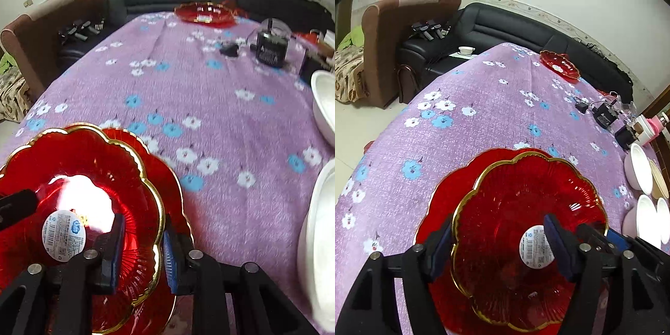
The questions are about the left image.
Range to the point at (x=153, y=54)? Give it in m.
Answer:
0.294
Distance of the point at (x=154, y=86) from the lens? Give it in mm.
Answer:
243
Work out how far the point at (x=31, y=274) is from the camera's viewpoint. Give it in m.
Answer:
0.050
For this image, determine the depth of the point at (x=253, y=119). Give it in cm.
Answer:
20.3
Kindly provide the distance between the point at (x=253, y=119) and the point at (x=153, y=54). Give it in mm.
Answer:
216
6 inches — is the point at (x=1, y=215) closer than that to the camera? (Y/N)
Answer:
Y.
